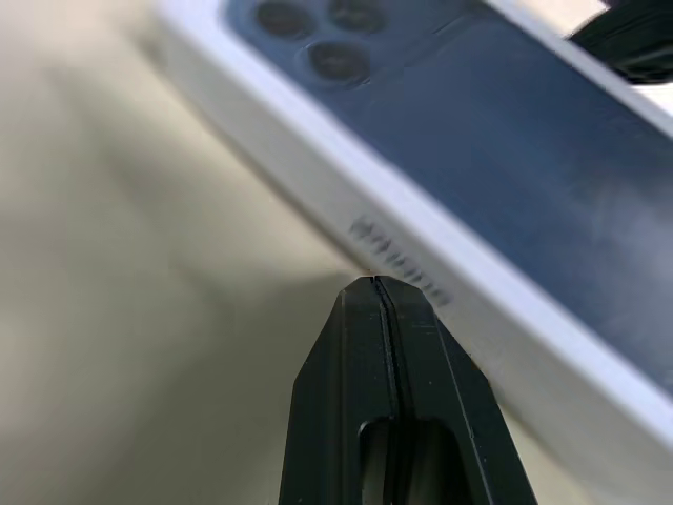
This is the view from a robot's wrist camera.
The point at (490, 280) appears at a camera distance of 3.1 inches.
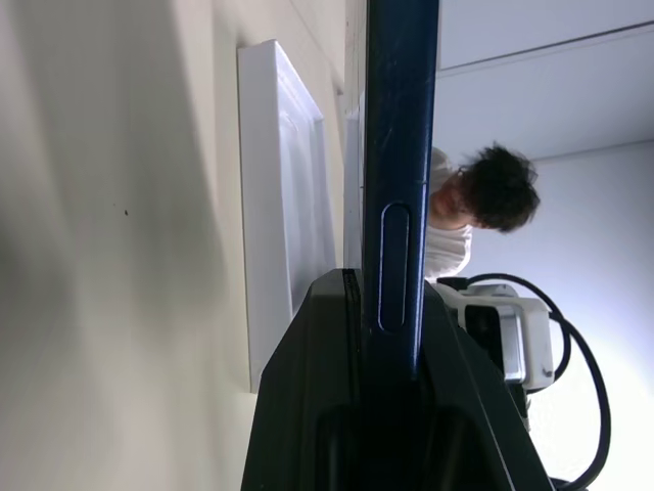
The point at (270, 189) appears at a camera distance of 8.0 inches.
